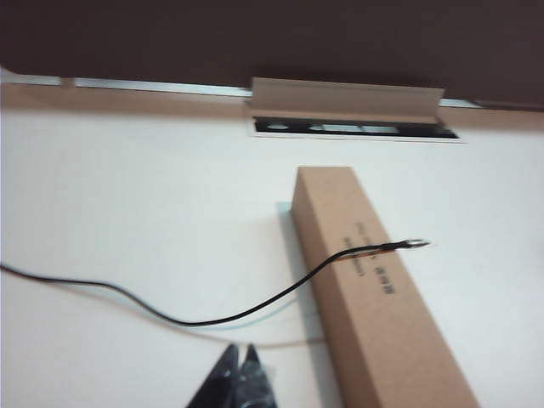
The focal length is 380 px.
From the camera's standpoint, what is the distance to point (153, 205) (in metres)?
0.45

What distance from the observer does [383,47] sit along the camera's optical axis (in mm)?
684

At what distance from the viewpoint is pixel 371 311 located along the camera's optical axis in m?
0.29

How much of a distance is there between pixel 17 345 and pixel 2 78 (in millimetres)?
561

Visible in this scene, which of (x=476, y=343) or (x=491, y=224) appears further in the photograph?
(x=491, y=224)

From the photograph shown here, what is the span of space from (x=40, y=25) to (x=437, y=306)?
680 millimetres

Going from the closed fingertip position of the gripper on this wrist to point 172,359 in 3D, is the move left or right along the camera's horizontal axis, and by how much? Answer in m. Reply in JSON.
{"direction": "left", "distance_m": 0.076}

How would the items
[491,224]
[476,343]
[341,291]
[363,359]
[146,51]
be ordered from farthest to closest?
1. [146,51]
2. [491,224]
3. [476,343]
4. [341,291]
5. [363,359]

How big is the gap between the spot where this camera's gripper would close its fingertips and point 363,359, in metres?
0.19

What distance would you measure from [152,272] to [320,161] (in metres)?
0.30

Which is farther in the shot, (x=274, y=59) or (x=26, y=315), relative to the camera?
(x=274, y=59)

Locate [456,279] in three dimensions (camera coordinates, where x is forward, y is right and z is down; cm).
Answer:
(42.1, 19.3, 8.1)

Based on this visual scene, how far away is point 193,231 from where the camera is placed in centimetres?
42.8

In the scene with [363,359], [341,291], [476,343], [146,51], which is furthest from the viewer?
[146,51]

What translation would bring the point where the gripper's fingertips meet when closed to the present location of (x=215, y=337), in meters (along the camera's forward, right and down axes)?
(0.235, -0.045, 0.075)

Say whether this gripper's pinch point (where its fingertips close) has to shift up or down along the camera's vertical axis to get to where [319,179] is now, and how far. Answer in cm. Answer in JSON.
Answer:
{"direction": "up", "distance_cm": 6.6}

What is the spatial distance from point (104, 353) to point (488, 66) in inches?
31.02

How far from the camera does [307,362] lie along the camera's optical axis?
1.058 ft

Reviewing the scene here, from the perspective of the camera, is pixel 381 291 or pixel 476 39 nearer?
pixel 381 291

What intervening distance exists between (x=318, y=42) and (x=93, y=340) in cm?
56.6

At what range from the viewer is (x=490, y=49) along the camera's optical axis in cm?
71.6

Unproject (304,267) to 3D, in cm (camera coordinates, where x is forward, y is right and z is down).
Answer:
(40.6, 2.7, 6.6)

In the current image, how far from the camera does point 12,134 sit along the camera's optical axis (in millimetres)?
535

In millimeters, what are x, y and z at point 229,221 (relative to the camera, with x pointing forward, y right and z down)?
(449, -59, 19)

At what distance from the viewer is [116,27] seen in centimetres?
60.9

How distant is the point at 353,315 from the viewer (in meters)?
0.28

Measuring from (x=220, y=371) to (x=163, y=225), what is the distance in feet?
1.20
